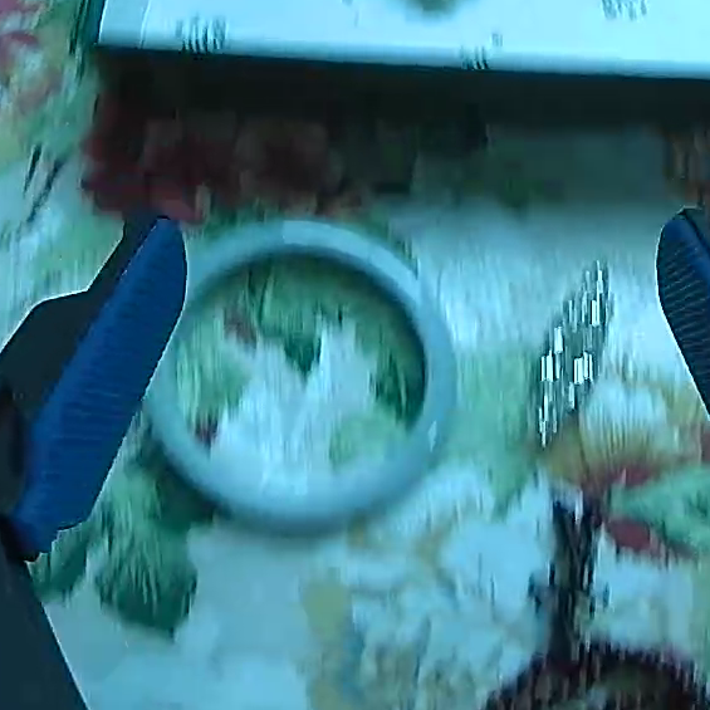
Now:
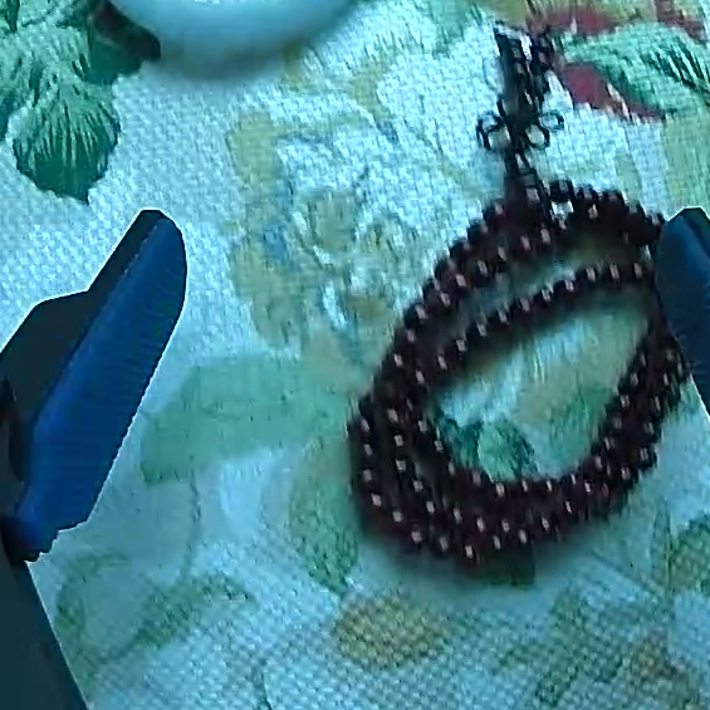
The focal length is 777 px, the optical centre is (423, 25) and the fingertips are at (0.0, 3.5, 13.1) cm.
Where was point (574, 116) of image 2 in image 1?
[617, 567]
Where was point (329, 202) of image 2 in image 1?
[395, 653]
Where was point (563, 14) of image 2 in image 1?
[614, 469]
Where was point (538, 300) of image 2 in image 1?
out of view
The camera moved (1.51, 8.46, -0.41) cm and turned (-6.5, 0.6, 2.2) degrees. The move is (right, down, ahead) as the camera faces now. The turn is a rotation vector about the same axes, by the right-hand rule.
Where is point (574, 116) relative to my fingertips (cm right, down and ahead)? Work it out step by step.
In image 1: (617, 567)
Lens distortion: too large to triangulate
Depth ≈ 15.7 cm
Right of the camera = (x − centre x) × depth / focal length = (574 − 423) × 15.7 / 777 = 3.1 cm
Down from the camera = (y − centre y) × depth / focal length = (116 − 25) × 15.7 / 777 = 1.8 cm
Offset = (right, down, depth) − fingertips = (3.1, 1.8, 15.7) − (0.0, 3.5, 13.1) = (3.1, -1.7, 2.6) cm
Between the fingers? no
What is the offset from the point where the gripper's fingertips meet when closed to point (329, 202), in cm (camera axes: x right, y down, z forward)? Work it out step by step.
In image 1: (395, 653)
Lens distortion: too large to triangulate
Depth ≈ 14.3 cm
Right of the camera = (x − centre x) × depth / focal length = (329 − 423) × 14.3 / 777 = -1.7 cm
Down from the camera = (y − centre y) × depth / focal length = (202 − 25) × 14.3 / 777 = 3.3 cm
Offset = (right, down, depth) − fingertips = (-1.7, 3.3, 14.3) − (0.0, 3.5, 13.1) = (-1.7, -0.2, 1.2) cm
Between the fingers? maybe
